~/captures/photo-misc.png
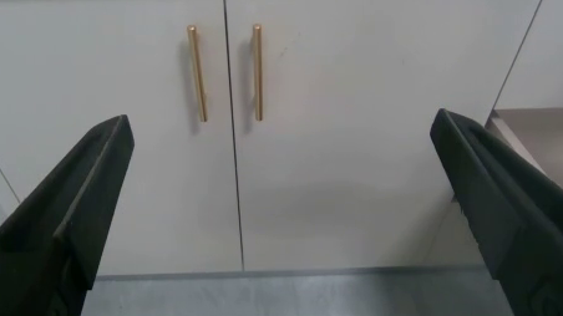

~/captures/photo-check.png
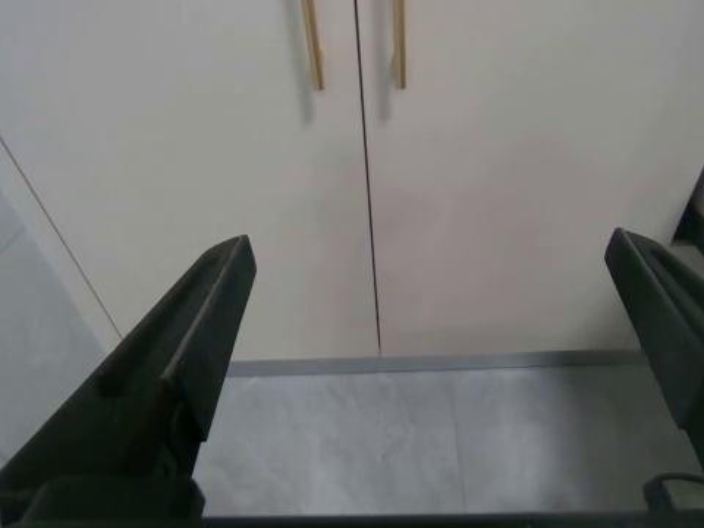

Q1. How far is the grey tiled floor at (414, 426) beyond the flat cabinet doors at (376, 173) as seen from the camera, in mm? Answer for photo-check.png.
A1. 250

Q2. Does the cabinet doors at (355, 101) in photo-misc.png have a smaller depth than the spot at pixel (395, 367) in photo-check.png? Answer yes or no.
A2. yes

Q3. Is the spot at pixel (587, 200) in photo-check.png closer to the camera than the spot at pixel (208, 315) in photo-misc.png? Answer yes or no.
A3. yes

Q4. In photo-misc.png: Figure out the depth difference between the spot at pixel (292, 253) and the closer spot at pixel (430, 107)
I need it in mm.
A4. 266

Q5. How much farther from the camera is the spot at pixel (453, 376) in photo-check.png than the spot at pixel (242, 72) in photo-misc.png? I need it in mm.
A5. 315

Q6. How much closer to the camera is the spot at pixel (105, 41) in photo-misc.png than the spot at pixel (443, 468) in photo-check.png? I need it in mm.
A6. 248

